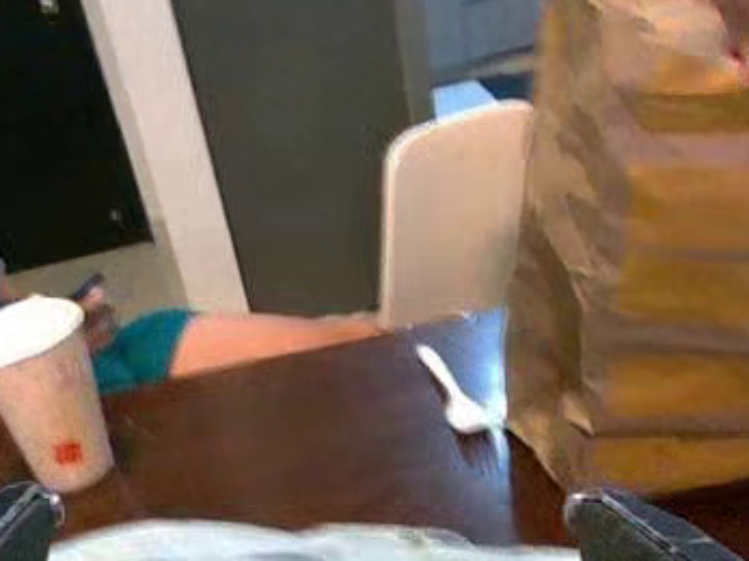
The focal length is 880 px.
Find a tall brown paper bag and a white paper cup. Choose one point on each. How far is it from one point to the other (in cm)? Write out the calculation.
Tall brown paper bag: pixel (719, 294), depth ≈ 38.6 cm
White paper cup: pixel (29, 352), depth ≈ 57.4 cm
Difference in the image plane ≈ 35.6 cm
Depth difference = 57.4 - 38.6 = 18.8 cm
Distance = √(difference in the image plane² + depth difference²) = √(35.6² + 18.8²) = 40.3 cm
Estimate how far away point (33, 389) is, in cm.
58.2
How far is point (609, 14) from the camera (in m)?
0.368
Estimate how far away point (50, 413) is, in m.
0.594
